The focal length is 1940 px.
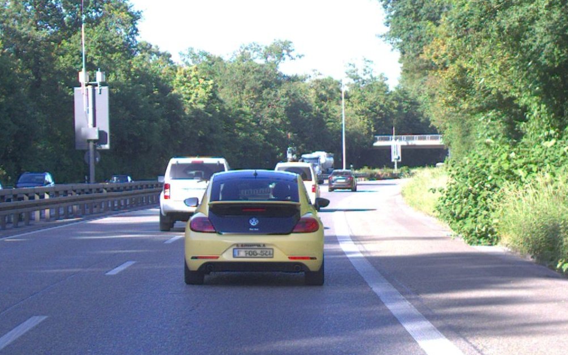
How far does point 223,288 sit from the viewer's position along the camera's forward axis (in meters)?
23.2

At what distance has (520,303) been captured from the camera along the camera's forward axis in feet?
69.4

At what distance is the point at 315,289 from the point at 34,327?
6.31 m

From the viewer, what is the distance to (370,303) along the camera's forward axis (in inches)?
828

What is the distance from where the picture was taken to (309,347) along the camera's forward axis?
16054 mm

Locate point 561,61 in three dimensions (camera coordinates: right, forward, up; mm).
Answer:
(7805, 54590, 3229)

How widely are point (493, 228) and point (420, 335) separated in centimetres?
2223

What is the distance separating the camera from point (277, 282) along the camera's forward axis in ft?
81.4

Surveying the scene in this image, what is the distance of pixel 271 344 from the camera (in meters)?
16.2

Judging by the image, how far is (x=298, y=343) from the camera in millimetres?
16311

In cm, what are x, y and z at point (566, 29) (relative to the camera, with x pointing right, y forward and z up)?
(669, 4598, 349)

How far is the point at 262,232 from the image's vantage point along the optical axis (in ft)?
75.8

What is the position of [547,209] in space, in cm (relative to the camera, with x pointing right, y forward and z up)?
(466, 3423, -56)

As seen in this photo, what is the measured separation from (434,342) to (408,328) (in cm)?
144

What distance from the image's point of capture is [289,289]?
77.1ft

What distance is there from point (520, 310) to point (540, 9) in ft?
83.1
